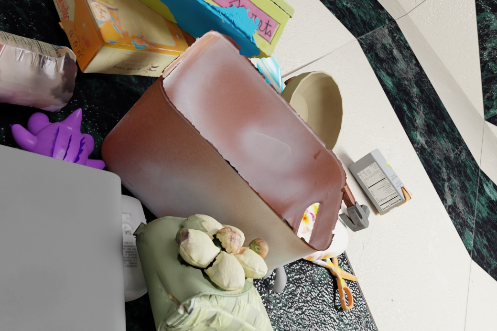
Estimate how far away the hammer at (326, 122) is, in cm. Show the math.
Edge pixels: (298, 75), (369, 224)
Actual size across the line of sight: about 29.4 cm
Apparent size = sqrt((369 - 298)^2 + (224 - 75)^2) = 165 px
Focal length: about 440 px
Distance = focal length * actual size / apparent size = 440 * 29.4 / 165 = 78.4 cm
